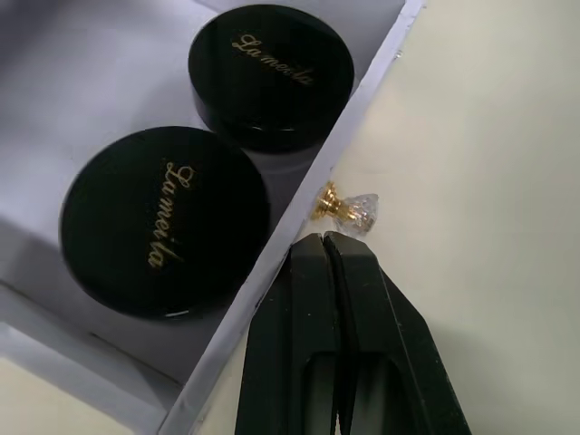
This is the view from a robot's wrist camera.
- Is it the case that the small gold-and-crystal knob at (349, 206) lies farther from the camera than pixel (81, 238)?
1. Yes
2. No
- 1
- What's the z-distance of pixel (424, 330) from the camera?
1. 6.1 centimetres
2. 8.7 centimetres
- 1
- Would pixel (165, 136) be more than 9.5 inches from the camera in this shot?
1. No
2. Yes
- 1
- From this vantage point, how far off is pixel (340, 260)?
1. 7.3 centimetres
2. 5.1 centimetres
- 1
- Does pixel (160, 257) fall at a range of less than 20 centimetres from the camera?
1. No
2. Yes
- 2
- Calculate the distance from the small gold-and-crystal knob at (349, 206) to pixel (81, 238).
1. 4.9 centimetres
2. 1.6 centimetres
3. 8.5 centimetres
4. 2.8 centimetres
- 3
